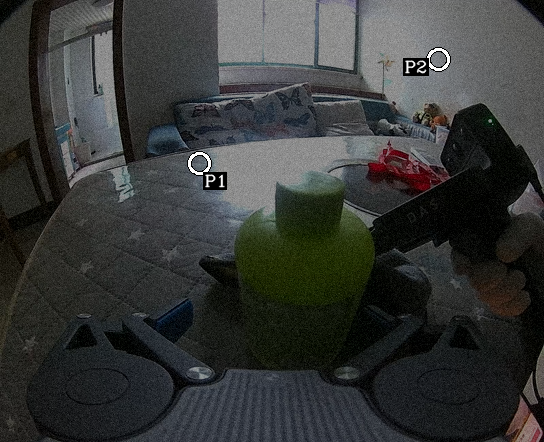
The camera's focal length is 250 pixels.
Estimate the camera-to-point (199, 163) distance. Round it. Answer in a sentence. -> The camera is separated from point (199, 163) by 47 cm.
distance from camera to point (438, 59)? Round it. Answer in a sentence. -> In camera coordinates, point (438, 59) has a depth of 159 cm.
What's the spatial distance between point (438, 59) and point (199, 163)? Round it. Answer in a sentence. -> The vector from point (438, 59) to point (199, 163) has a length of 264 cm.
